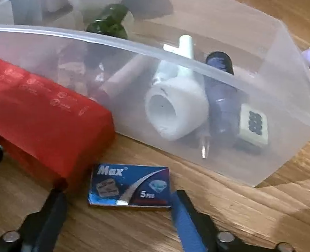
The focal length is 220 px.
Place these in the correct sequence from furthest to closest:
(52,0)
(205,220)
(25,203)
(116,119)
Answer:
(52,0) → (116,119) → (25,203) → (205,220)

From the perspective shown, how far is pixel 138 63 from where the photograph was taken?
98mm

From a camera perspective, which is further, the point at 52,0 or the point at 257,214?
the point at 52,0

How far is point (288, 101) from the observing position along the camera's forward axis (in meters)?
0.132

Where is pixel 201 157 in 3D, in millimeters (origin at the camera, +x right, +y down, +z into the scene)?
(31, 20, 137)

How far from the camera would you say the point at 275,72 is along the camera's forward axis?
17.5cm

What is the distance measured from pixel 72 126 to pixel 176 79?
0.061m

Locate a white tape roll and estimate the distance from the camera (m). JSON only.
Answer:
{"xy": [173, 108], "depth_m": 0.114}

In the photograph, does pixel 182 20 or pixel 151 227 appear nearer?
pixel 151 227

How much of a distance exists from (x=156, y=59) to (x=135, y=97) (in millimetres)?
31

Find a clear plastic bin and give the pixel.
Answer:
(291,133)

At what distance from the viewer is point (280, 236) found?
0.117 metres

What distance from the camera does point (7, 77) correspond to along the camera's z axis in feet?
0.395

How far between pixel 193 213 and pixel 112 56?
8.3 centimetres

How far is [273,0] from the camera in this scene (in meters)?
0.236

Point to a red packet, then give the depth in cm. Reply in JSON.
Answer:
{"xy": [30, 108], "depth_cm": 11.0}

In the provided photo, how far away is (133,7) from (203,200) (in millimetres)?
215

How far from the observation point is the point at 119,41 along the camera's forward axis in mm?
94

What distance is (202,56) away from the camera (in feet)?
0.775

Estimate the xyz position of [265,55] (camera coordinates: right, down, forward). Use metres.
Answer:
(0.127, -0.080, 0.211)
